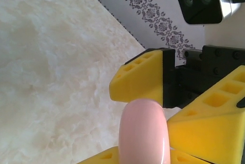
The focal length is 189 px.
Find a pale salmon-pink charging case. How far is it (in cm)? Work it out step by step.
Location: (142, 137)
Endpoints: (118, 151), (170, 151)
Apparent size = 170 − 118 = 52 px
Real size ≈ 1.9 cm
Depth = focal length × real size / apparent size = 189 × 1.9 / 52 = 6.9 cm
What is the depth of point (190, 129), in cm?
9.1
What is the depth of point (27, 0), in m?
0.369
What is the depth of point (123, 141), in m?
0.070
